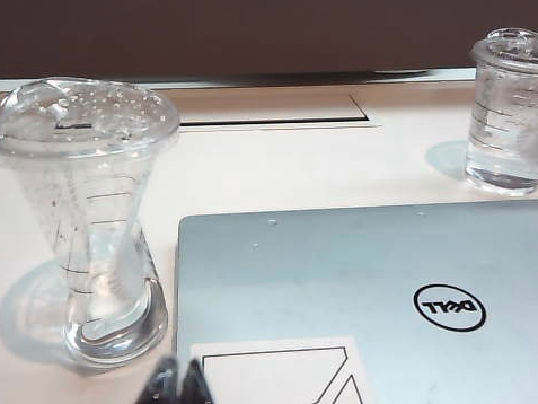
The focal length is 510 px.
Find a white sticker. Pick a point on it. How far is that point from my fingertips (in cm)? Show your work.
Where the fingertips would meet: pixel (181, 377), depth ≈ 9.5 cm
White sticker: pixel (284, 396), depth ≈ 25.6 cm
Forward = object depth − fingertip depth = 25.6 − 9.5 = 16.1 cm
Right of the fingertips ≈ 3.6 cm
Down from the fingertips ≈ 7.4 cm
Total distance = √(forward² + right² + down²) = √(16.1² + 3.6² + 7.4²) = 18.1 cm
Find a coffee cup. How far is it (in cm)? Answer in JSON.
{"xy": [81, 221], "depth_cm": 24.2}
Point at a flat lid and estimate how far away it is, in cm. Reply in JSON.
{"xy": [81, 115], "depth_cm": 24.2}
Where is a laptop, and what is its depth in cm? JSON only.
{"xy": [391, 295], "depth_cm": 32.0}
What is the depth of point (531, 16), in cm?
70.5
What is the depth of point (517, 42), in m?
0.446
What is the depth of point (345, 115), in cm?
63.8
